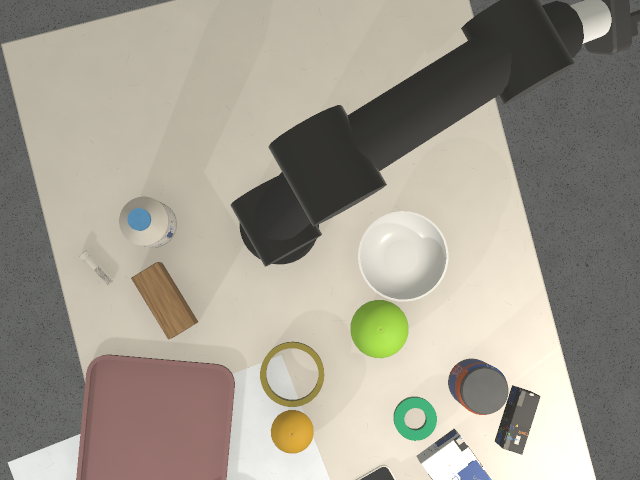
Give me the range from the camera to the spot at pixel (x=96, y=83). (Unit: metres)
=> 1.67
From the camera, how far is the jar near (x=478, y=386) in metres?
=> 1.51
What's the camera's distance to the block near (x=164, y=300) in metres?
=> 1.60
